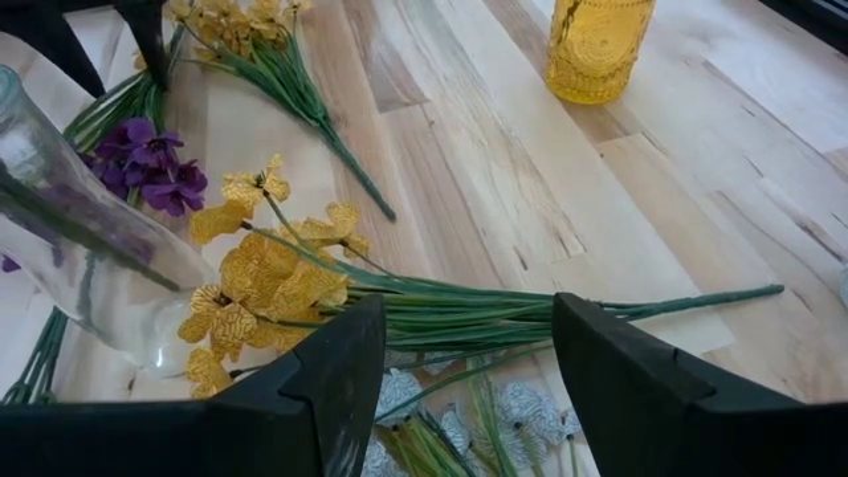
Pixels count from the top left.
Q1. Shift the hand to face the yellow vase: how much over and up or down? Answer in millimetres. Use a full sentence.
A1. Getting the TCP in line with the yellow vase takes 111 millimetres right and 76 millimetres up.

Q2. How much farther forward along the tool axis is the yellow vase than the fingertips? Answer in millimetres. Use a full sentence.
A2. The fingertips would come level with the yellow vase after a forward move of 226 millimetres.

